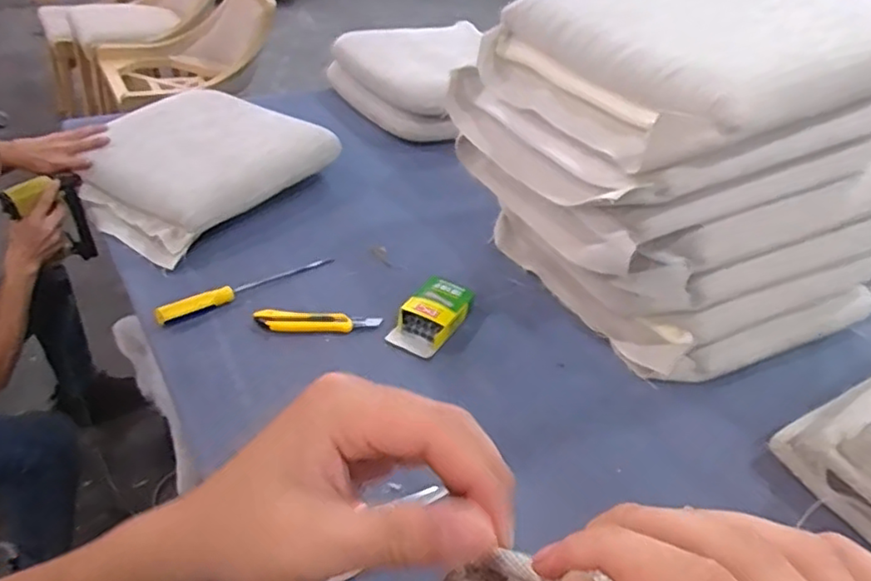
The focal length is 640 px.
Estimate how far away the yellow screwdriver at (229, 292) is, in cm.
97.5
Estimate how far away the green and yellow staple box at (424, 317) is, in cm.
95.4
